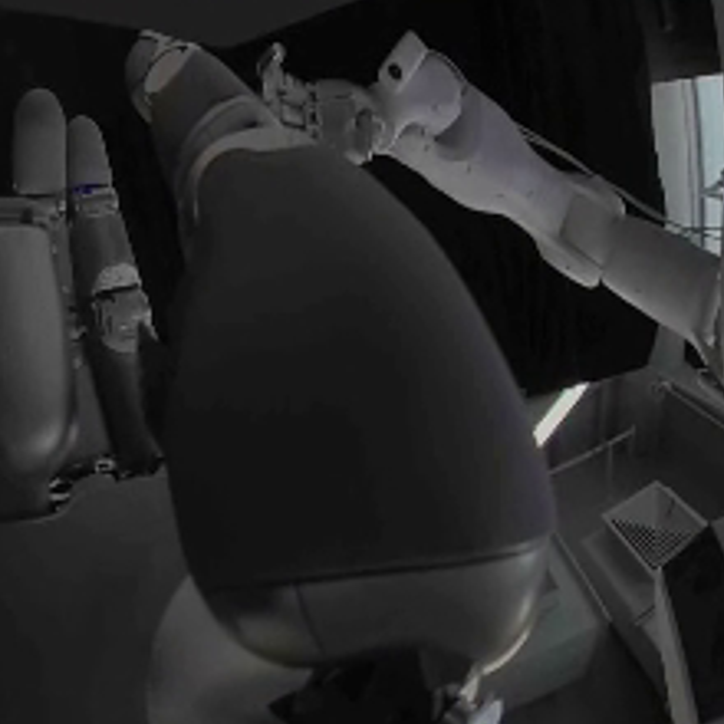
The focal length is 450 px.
Give me the depth of pixel x=459, y=241. No need to be exact. -> Around 1.6 m.
Camera distance of pixel x=541, y=324? No need to be exact. -> About 1.6 m.
camera to pixel x=557, y=301 distance pls
No need to be exact. -> Approximately 1.6 m.
whats closer to the camera pixel x=541, y=70 or pixel x=518, y=284 -> Pixel x=541, y=70, I think.
How far away from the viewer does pixel x=570, y=41 sit? No need to be exact. -> 1.3 m.
At what distance from the camera does pixel x=478, y=235 appear? No need to be exact. -> 1.5 m or so.
